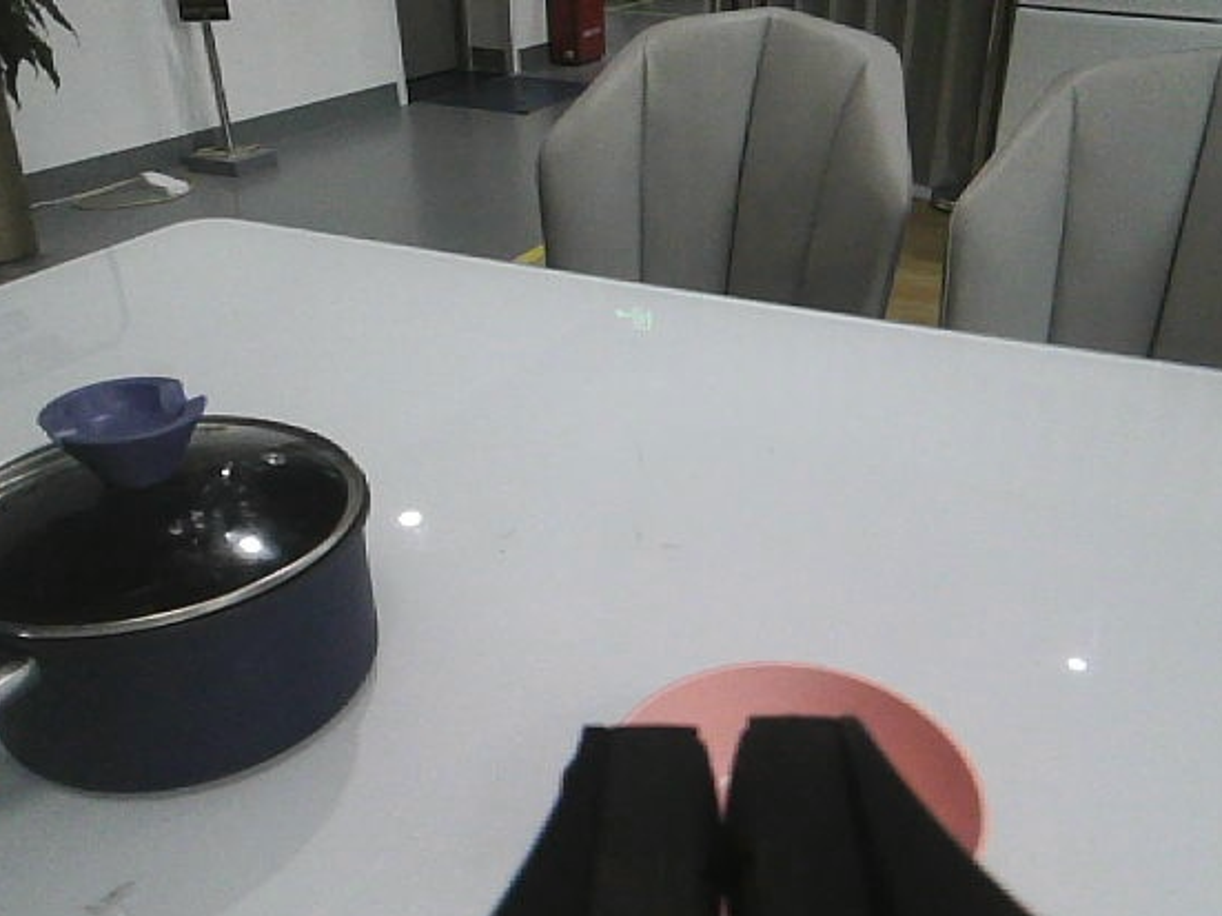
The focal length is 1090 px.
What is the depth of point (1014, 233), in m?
1.176
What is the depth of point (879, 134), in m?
1.234
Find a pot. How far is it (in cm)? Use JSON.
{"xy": [196, 668], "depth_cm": 40.3}
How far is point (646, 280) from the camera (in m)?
1.442
